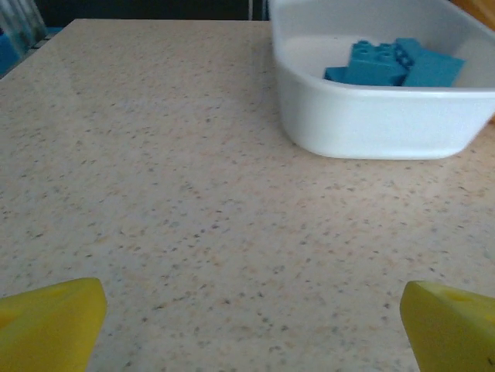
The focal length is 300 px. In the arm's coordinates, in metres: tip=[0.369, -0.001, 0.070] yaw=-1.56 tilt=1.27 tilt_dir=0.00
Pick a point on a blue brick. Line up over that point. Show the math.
Blue brick: pixel (373, 66)
Going straight down, the gripper lands at: (248, 355)
Error right in the image ≈ 0.089 m
Error up in the image ≈ 0.177 m
Image right, in the arm's axes = (cos(yaw), sin(yaw)) = (cos(-1.56), sin(-1.56)) = (0.011, -1.000)
Image up, in the arm's axes = (-sin(yaw), cos(yaw)) = (1.000, 0.011)
Move = error right × image right + error up × image up = 0.089 × (0.011, -1.000) + 0.177 × (1.000, 0.011) = (0.178, -0.087) m
Goal = tip + move = (0.369, -0.001) + (0.178, -0.087) = (0.547, -0.088) m
Distance to move = √(0.178² + (-0.087)²) = 0.198 m
Already lined up (within 0.02 m)? 0.198 ≥ 0.02, so no
